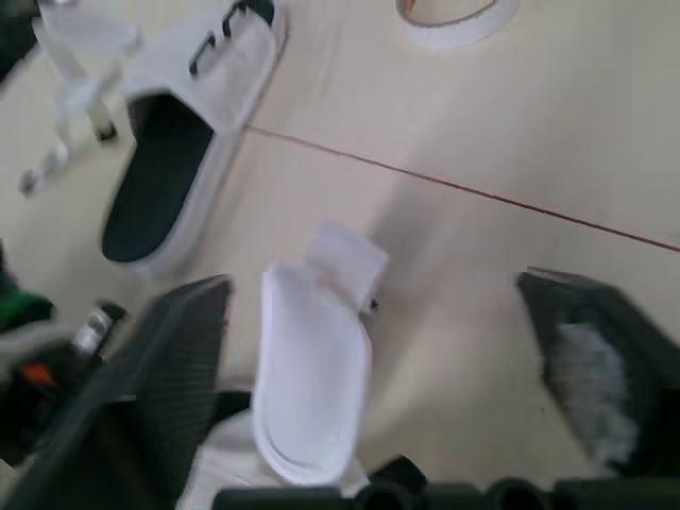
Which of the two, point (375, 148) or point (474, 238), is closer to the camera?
point (474, 238)

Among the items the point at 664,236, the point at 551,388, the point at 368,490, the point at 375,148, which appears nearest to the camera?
the point at 368,490

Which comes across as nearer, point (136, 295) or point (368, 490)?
point (368, 490)

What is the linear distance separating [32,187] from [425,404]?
1.400ft

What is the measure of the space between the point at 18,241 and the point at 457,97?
1.313ft

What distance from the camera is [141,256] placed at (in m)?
0.268

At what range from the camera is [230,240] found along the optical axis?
0.885 feet

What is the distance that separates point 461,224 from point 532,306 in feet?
0.374

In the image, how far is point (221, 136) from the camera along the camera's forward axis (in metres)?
0.295

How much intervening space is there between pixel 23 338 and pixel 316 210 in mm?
168

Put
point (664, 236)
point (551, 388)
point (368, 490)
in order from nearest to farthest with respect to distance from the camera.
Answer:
point (368, 490) → point (551, 388) → point (664, 236)

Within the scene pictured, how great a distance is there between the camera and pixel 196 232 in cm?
28.0

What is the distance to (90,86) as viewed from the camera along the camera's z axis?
317mm

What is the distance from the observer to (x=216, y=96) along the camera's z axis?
28.8 centimetres

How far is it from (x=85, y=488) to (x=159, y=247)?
23.2 cm

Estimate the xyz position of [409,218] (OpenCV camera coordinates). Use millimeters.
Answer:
(34, -21, 222)

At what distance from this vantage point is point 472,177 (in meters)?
0.216

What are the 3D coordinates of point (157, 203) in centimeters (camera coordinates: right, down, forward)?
(-12.9, -3.8, 28.4)

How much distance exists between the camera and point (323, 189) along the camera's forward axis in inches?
10.08

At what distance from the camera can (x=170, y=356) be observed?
68mm

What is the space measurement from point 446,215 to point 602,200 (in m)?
0.069

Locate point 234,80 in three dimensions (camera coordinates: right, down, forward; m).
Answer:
(-0.081, -0.130, 0.300)

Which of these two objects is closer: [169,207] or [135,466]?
[135,466]
